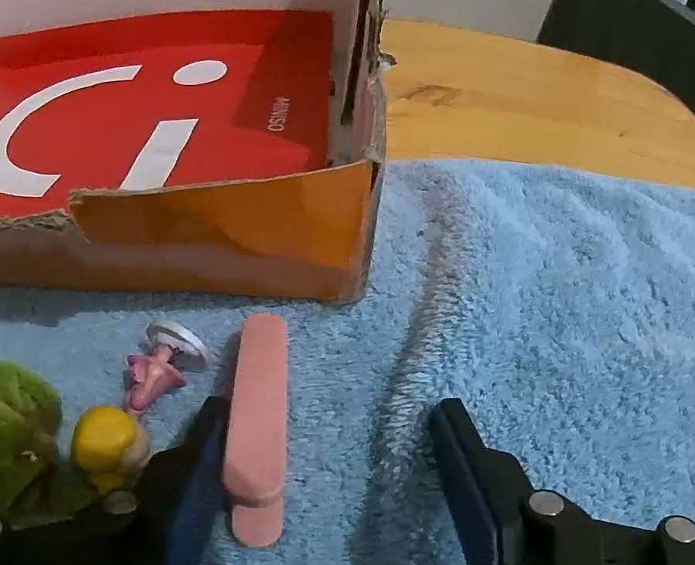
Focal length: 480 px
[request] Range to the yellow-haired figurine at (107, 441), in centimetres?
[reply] Estimated at 9.9 cm.
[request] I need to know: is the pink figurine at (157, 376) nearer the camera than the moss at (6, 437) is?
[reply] nope
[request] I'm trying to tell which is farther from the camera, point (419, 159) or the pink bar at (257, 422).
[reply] Point (419, 159), I'd say.
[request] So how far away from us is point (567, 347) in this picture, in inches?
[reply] Somewhere near 5.8 in.
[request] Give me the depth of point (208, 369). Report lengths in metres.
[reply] About 0.133 m.
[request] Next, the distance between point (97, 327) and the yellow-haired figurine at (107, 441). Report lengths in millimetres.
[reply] Looks like 51 mm.
